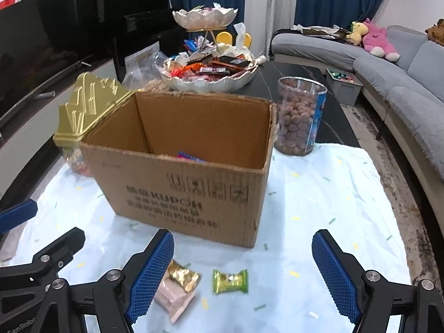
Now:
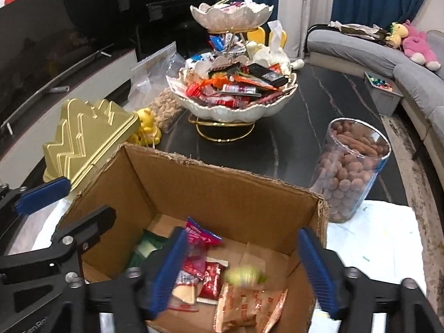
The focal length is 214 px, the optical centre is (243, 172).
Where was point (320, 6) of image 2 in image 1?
[283, 13]
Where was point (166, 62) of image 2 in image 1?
[152, 57]
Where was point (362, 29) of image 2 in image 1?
[323, 30]
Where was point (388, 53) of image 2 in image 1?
[348, 49]
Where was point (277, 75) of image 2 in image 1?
[241, 60]
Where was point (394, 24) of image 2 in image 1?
[354, 23]
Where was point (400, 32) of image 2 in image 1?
[359, 29]
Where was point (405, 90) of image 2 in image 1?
[364, 80]
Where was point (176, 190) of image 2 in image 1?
[171, 124]
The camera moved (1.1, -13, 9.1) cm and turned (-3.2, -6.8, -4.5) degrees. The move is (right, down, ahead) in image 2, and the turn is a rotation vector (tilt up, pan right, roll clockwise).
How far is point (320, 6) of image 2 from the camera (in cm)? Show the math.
Same point in image 1: (283, 13)
Lens distortion: too large to triangulate
Depth by eye ≈ 170.4 cm
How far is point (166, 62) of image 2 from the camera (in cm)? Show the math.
Same point in image 1: (152, 57)
Lens distortion: too large to triangulate
Depth by eye ≈ 49.5 cm
